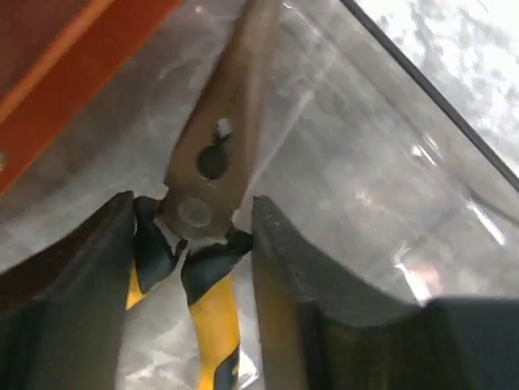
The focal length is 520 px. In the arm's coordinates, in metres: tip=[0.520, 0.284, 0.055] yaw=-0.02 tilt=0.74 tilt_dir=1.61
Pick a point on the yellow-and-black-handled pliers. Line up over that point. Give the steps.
Yellow-and-black-handled pliers: pixel (220, 132)
Where the gripper would land: (191, 206)
Gap right in the picture ≈ 0.009 m
Gap up in the picture ≈ 0.023 m
Picture right, in the arm's axes = (cos(yaw), sin(yaw)) = (cos(-0.02), sin(-0.02)) = (1.000, -0.020)
Picture up, in the arm's axes = (-sin(yaw), cos(yaw)) = (0.020, 1.000)
Move = gap right × picture right + gap up × picture up = 0.009 × (1.000, -0.020) + 0.023 × (0.020, 1.000) = (0.009, 0.023) m
Goal = tip + move = (0.520, 0.284) + (0.009, 0.023) = (0.529, 0.307) m
Distance to move = √(0.009² + 0.023²) = 0.025 m
Lined up before the move (within 0.02 m)? 0.025 ≥ 0.02, so no
